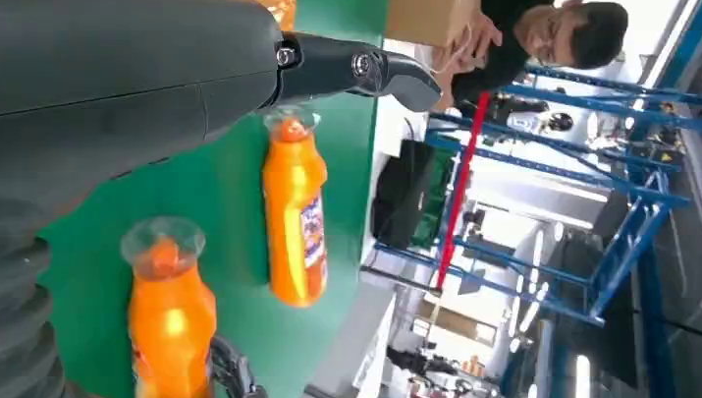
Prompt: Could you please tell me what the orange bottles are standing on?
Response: A green surface.

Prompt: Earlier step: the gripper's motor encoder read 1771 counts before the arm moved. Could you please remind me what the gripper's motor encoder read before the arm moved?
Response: The gripper's motor encoder read 1771 counts.

Prompt: does the camera sit more than 10 centimeters from the point seen at column 169, row 341
Return a boolean.
Response: True

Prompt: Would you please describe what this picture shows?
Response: A dark robotic arm or hand reaches over a green surface with orange bottles on it, while a person and a cluttered indoor workspace appear in the background.

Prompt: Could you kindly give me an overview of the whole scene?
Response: The view is turned sideways, with dark robotic parts on the left near orange bottles with clear plastic around their caps. A person with dark hair is at the upper right, close to a brown box. Behind them is a busy indoor space with blue metal frames and bright lights.

